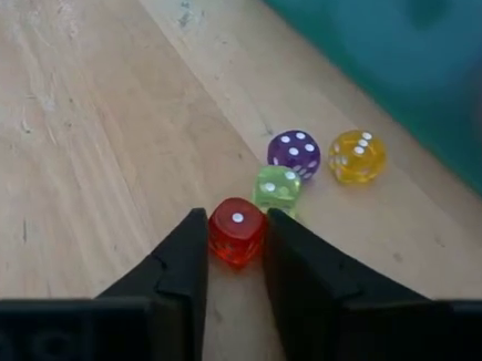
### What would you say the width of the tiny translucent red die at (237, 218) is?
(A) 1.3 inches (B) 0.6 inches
B

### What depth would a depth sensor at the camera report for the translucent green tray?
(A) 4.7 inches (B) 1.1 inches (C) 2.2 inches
A

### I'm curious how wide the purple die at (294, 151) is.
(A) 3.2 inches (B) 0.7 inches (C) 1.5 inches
B

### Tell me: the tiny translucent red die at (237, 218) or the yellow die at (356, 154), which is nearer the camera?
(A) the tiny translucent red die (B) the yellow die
A

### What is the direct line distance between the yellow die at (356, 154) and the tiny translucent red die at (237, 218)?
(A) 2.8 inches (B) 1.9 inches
B

